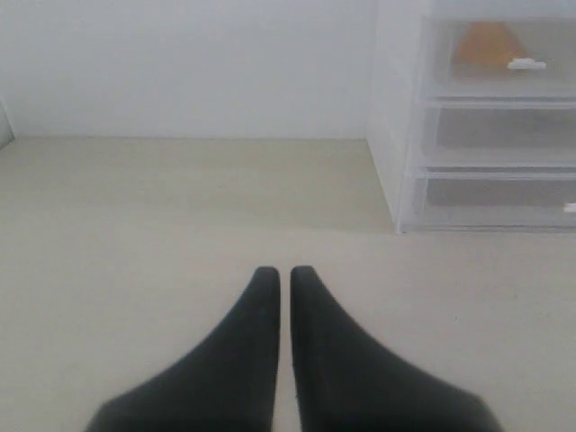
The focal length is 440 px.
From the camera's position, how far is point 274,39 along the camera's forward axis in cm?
59.3

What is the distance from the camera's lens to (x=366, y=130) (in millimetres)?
652

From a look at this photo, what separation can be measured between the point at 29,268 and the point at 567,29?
52.0 centimetres

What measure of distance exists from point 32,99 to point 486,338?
64.7cm

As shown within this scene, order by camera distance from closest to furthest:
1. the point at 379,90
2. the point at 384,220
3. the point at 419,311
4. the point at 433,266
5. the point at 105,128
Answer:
the point at 419,311 → the point at 433,266 → the point at 384,220 → the point at 379,90 → the point at 105,128

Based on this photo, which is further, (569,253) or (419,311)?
(569,253)

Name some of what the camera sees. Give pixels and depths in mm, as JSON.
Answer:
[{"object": "sponge", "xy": [488, 44], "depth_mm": 382}]

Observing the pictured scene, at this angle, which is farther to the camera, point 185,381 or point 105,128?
point 105,128

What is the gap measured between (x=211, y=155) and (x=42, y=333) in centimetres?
32.8

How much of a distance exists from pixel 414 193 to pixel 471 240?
0.077 meters

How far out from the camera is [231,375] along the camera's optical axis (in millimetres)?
64

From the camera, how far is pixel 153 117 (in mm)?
653

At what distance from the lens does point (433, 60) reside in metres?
0.390

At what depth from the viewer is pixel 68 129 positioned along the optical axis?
0.666 metres

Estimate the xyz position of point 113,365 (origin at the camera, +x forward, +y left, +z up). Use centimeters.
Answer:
(32.7, 12.6, -12.4)

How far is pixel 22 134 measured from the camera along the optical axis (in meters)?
0.671

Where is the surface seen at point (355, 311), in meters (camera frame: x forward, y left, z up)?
(0.372, -0.058, -0.097)

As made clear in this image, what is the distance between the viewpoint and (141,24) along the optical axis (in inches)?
23.09
